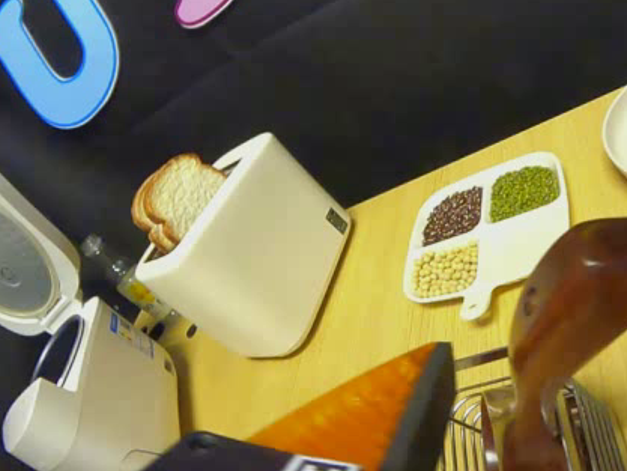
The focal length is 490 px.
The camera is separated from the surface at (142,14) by 64 cm.
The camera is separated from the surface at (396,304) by 43 cm.
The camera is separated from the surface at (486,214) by 41 cm.
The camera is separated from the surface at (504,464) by 16 cm.
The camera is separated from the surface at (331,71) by 62 cm.
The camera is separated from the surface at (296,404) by 44 cm.
